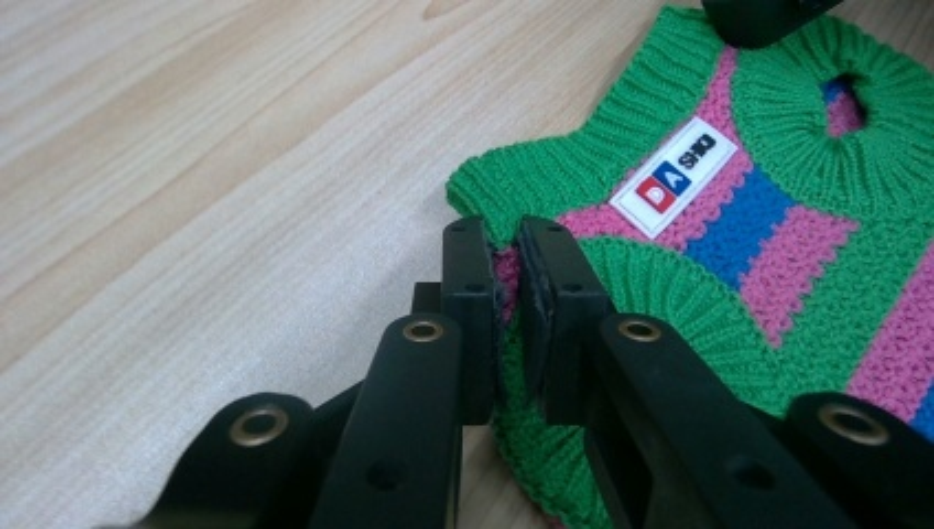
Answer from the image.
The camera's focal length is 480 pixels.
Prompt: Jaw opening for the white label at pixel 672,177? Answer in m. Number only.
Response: 0.014

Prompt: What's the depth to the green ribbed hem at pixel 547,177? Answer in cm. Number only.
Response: 11.1

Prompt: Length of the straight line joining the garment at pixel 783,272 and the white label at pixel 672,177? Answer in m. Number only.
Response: 0.031

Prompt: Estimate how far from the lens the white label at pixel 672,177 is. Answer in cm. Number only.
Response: 11.2

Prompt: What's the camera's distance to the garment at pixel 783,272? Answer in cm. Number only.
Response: 10.4

